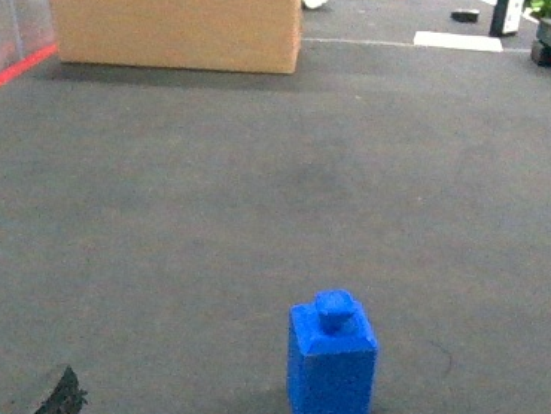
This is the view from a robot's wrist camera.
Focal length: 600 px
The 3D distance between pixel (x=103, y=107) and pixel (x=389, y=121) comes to 0.442 m.
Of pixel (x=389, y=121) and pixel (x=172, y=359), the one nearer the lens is pixel (x=172, y=359).
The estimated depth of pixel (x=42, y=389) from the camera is 0.089 m.
